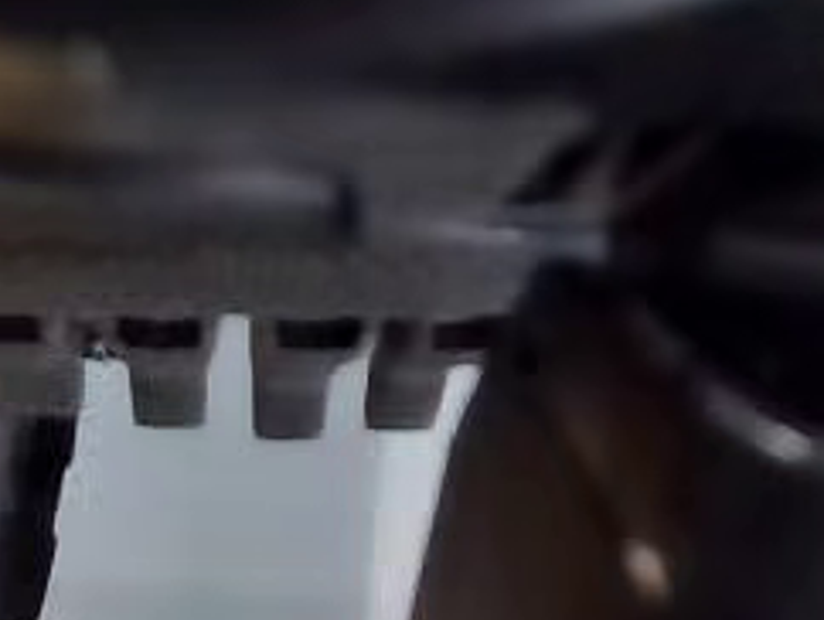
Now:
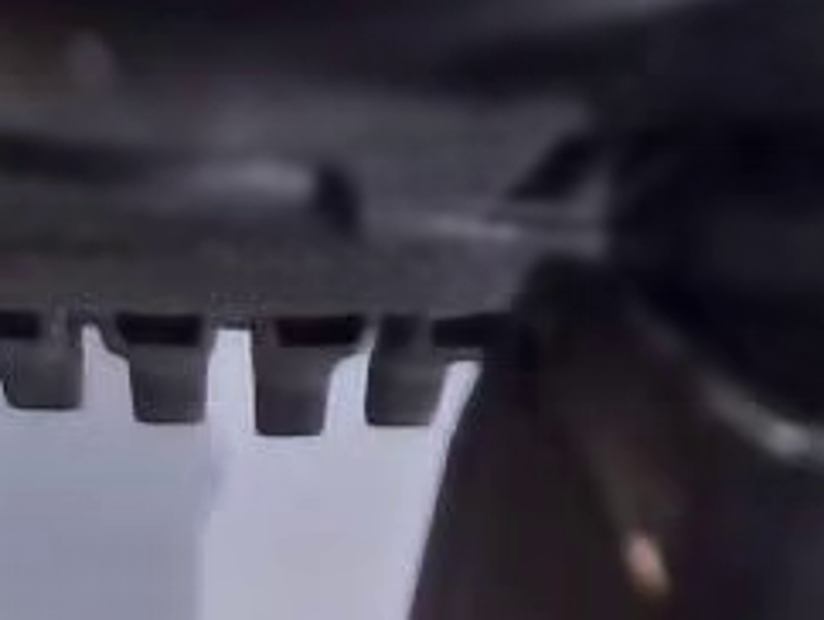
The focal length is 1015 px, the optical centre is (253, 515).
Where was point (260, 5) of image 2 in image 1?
on the gripper
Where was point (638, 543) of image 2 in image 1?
on the gripper
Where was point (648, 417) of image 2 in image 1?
on the gripper
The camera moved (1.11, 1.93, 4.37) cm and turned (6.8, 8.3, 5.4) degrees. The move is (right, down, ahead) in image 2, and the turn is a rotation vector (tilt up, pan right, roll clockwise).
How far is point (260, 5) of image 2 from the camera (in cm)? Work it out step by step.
Match in image 1: it moves with the camera, so can't triangulate
Depth by eye ≈ 4.4 cm
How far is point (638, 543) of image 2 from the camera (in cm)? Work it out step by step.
Match in image 1: it moves with the camera, so can't triangulate
Depth by eye ≈ 4.7 cm
